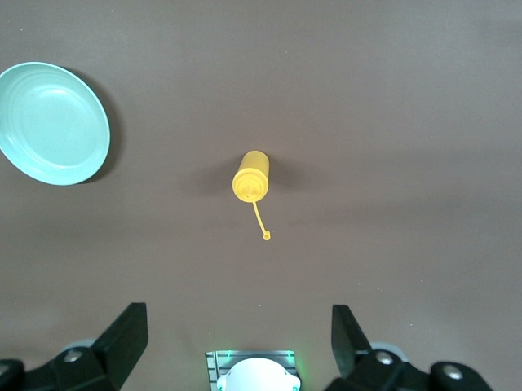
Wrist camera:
[request] Along the approach direction, how far is the bottle @ (251, 177) past the fingertips in cm?
[reply] approx. 25.2 centimeters
[request] To aim the TCP right at the bottle @ (251, 177), is that up or down in the image?
[reply] up
